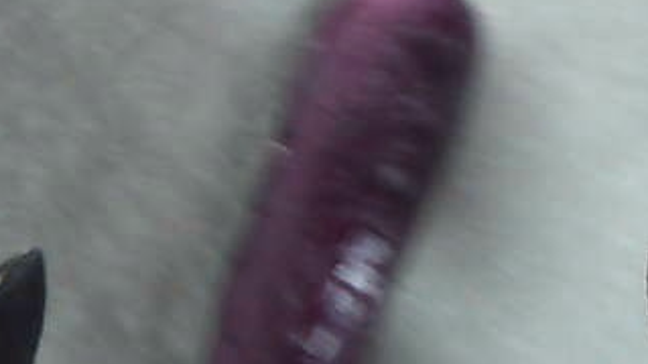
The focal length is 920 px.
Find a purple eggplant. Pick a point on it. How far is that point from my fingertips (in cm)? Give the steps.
Where the fingertips would meet: pixel (349, 275), depth ≈ 13.3 cm
Purple eggplant: pixel (386, 72), depth ≈ 21.7 cm
Ahead = object depth − fingertip depth = 21.7 − 13.3 = 8.4 cm
Right of the fingertips ≈ 0.9 cm
Down from the fingertips ≈ -3.1 cm
Total distance = √(ahead² + right² + down²) = √(8.4² + 0.9² + (-3.1)²) = 9.0 cm
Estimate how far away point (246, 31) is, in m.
0.256
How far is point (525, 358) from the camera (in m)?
0.235
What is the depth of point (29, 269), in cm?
12.4
